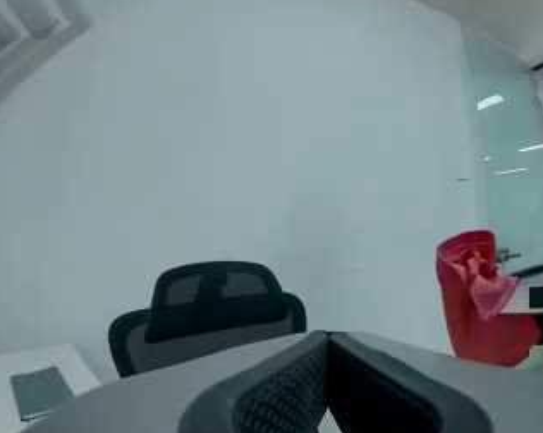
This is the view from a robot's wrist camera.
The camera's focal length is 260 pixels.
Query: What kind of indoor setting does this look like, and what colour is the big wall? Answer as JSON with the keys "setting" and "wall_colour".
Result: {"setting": "office", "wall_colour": "white"}
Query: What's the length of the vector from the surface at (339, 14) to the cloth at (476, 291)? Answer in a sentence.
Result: It's about 1419 mm.
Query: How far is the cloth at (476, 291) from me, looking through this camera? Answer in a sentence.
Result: It's roughly 176 mm from the lens.
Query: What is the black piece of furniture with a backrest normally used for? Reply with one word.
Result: Sitting
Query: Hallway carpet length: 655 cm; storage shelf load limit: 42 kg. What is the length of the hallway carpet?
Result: 655 cm
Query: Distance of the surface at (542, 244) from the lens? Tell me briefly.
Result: Approximately 1153 mm.
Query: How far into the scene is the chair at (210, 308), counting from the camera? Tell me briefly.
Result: Roughly 655 mm from the viewpoint.
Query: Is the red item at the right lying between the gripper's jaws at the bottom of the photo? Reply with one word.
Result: No
